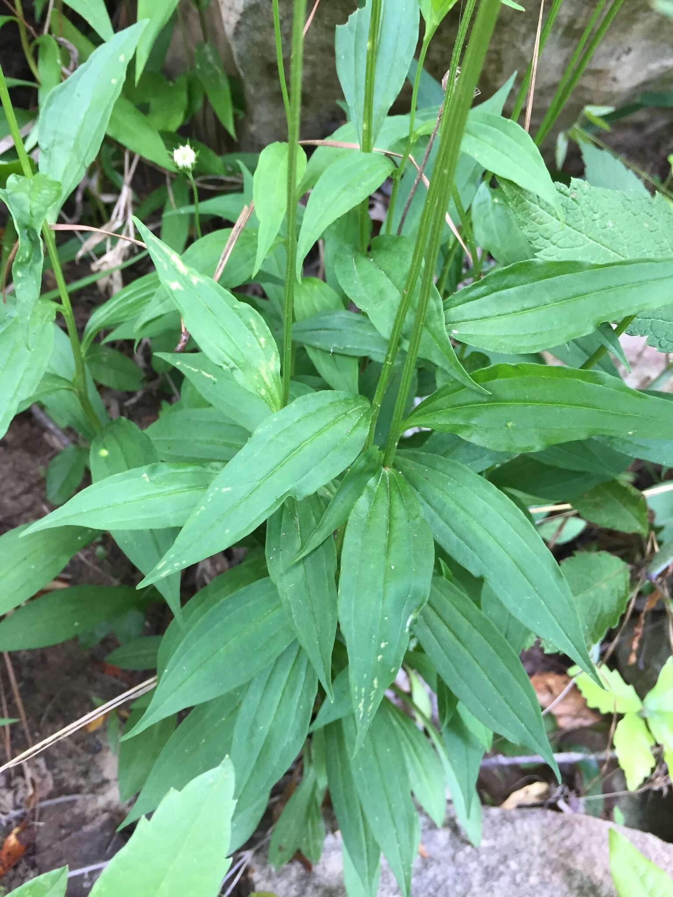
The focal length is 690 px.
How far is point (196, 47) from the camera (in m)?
0.480
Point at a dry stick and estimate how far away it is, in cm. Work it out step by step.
Pixel: (397, 156)
Opposite edges: (300, 140), (470, 255)
Size in pixels = √((470 - 300)² + (255 - 140)²) = 205 px
Real size ≈ 10.1 cm
Distance from the camera = focal length × real size / size in pixels = 690 × 10.1 / 205 = 34.0 cm
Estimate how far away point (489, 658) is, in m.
0.323
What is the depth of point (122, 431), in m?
0.365
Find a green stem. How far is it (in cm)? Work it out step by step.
Pixel: (71, 329)
Opposite edges: (46, 223), (94, 432)
Size in pixels = √((94 - 46)² + (432 - 223)²) = 214 px
Real size ≈ 10.8 cm
Distance from the camera = focal length × real size / size in pixels = 690 × 10.8 / 214 = 34.8 cm
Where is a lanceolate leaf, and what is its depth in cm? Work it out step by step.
Pixel: (382, 587)
Opposite edges: (361, 745), (393, 471)
Size in pixels = √((393 - 361)² + (745 - 471)²) = 276 px
Real size ≈ 10.9 cm
Distance from the camera = focal length × real size / size in pixels = 690 × 10.9 / 276 = 27.2 cm
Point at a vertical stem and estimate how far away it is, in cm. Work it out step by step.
Pixel: (411, 134)
Opposite edges: (387, 232), (427, 31)
Size in pixels = √((427 - 387)² + (232 - 31)²) = 205 px
Real size ≈ 9.7 cm
Distance from the camera = focal length × real size / size in pixels = 690 × 9.7 / 205 = 32.6 cm
